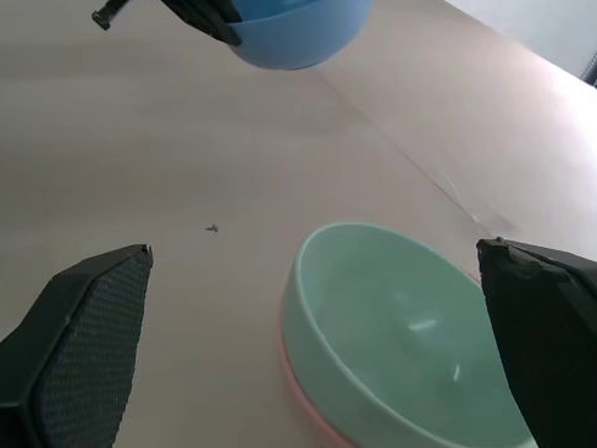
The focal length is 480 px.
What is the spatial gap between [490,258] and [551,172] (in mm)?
440

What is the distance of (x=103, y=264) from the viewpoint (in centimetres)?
8.2

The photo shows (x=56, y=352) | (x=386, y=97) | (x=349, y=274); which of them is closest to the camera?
(x=56, y=352)

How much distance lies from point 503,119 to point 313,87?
219 millimetres

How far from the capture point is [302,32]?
335 mm

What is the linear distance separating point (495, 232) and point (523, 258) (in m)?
0.332

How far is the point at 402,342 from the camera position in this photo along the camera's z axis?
0.277 meters

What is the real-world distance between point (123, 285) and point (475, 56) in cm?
69.3

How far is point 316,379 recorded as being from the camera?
0.652 ft

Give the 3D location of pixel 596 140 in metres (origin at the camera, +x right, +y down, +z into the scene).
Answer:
(0.334, -0.094, 0.552)

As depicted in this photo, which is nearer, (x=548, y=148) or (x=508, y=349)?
(x=508, y=349)

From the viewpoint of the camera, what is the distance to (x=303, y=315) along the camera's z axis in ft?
0.653

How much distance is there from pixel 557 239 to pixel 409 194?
0.127 metres

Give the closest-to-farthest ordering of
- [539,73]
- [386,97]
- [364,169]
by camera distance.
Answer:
1. [364,169]
2. [386,97]
3. [539,73]

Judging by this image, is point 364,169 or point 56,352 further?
point 364,169

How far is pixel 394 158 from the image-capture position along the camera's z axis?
0.439 metres

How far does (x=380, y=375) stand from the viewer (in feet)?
0.865

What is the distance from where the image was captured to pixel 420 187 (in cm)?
41.6

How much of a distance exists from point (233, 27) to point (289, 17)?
43 millimetres

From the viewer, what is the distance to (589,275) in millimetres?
74

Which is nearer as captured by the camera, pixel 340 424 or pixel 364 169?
pixel 340 424

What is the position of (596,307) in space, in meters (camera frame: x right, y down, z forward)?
(0.041, 0.011, 0.069)

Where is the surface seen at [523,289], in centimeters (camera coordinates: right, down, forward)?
(3.8, 1.1, 8.4)
